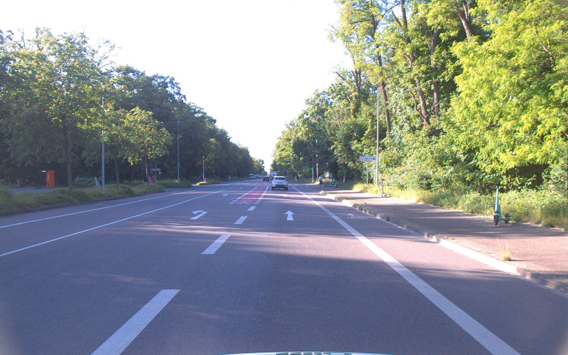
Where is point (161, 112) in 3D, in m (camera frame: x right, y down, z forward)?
(-18.46, -8.54, 69.33)

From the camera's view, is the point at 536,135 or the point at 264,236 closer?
the point at 264,236

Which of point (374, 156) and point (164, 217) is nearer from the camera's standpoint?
point (164, 217)

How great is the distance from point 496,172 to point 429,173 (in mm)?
9395

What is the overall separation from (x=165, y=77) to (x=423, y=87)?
189 ft

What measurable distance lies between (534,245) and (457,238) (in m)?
1.88

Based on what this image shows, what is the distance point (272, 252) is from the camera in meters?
9.64

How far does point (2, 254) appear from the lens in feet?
30.4

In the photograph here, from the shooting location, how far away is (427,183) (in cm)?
2961

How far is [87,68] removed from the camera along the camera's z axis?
2904cm

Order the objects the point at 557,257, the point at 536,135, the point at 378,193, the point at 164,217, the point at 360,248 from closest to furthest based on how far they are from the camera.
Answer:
the point at 557,257
the point at 360,248
the point at 536,135
the point at 164,217
the point at 378,193

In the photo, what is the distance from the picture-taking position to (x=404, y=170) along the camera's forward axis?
33.4 m

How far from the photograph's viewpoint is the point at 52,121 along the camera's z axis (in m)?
28.0

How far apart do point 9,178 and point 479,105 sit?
7418 centimetres

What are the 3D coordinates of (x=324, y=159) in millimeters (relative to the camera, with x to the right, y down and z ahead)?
(5208, -2066, 68328)

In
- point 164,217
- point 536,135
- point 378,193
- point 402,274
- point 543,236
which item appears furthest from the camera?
point 378,193

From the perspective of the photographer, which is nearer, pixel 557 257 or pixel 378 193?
pixel 557 257

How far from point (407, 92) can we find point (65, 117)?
25.2 metres

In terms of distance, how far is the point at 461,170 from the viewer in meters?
21.8

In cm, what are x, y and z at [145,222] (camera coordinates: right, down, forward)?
(-462, 147, 1543)

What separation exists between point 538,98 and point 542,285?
9994mm

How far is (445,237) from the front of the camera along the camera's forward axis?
39.3 ft

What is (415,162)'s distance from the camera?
30557 mm
